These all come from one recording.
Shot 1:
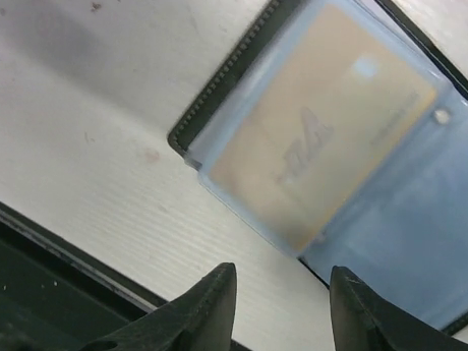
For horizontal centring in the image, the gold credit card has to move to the left.
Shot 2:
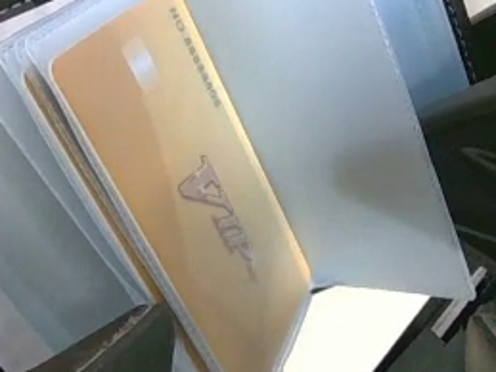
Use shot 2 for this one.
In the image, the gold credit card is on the left.
